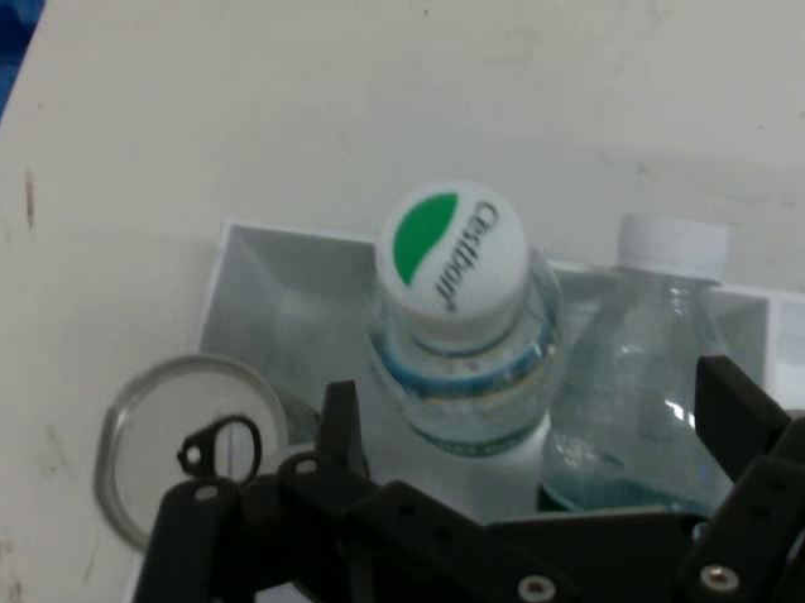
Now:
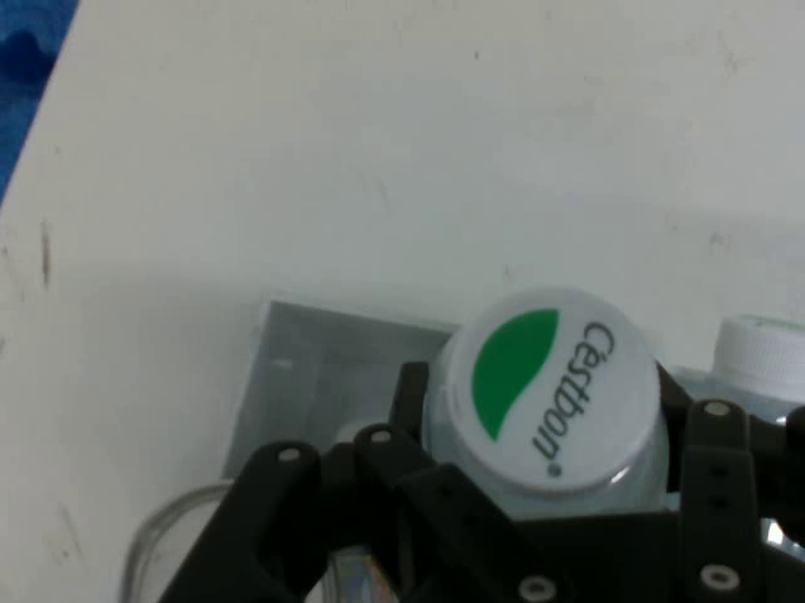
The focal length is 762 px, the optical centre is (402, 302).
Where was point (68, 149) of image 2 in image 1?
[49, 104]
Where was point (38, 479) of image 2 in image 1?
[26, 402]
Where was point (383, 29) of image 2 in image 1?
out of view
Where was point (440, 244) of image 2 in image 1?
[396, 182]
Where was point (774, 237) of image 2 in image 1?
[693, 169]
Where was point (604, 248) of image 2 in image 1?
[544, 182]
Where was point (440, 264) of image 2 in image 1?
[396, 200]
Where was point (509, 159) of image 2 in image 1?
[459, 106]
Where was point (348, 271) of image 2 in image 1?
[312, 208]
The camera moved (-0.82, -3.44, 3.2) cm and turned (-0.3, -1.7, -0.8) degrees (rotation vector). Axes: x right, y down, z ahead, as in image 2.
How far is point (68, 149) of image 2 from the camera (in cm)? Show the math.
In image 1: (49, 104)
Lens distortion: small
Without the rotation = (49, 104) rotated by (0.3, 1.7, 0.8) degrees = (78, 98)
Disparity in y = 98 - 149 = -51 px
Pixels from centre = 98 - 302 = -204 px
Depth = (focal length * move down - pixels from centre * move ahead) / disparity = (762 * (-3.44) - (-204) * 3.2) / (-51) = (-2621.28 - (-652.8)) / (-51) = -1968.48 / (-51) = 38.6 cm
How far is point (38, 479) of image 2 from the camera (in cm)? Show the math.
In image 1: (26, 402)
Lens distortion: small
Without the rotation = (26, 402) rotated by (0.3, 1.7, 0.8) degrees = (53, 392)
Disparity in y = 392 - 479 = -87 px
Pixels from centre = 392 - 302 = 90 px
Depth = (focal length * move down - pixels from centre * move ahead) / disparity = (762 * (-3.44) - 90 * 3.2) / (-87) = (-2621.28 - 288) / (-87) = -2909.28 / (-87) = 33.4 cm
